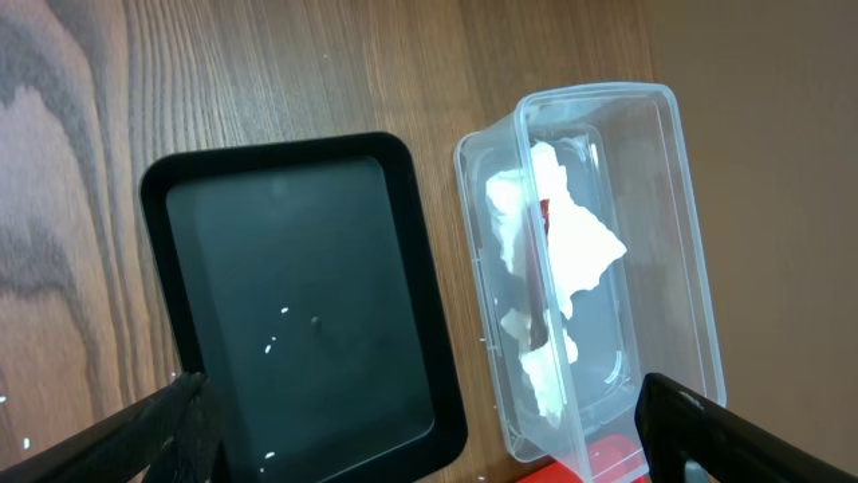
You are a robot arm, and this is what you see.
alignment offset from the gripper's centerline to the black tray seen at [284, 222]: left by 11 centimetres / down by 6 centimetres
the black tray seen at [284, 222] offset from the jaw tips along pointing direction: 24 centimetres
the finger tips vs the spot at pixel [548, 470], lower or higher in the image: higher
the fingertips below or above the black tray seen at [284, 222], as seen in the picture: below
